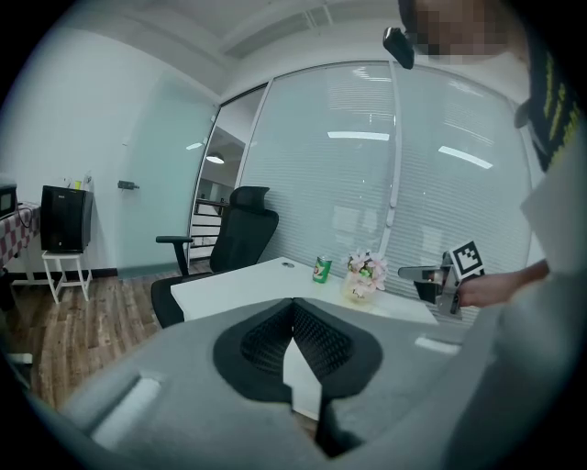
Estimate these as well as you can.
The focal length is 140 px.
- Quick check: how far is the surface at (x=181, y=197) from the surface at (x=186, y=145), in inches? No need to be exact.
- 26 in
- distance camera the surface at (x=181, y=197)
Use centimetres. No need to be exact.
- 144 cm
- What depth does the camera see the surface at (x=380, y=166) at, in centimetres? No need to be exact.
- 64 cm
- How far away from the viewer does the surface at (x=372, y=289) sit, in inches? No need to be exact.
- 15 in
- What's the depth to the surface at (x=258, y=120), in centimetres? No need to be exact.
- 104 cm
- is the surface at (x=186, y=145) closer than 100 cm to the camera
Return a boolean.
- false
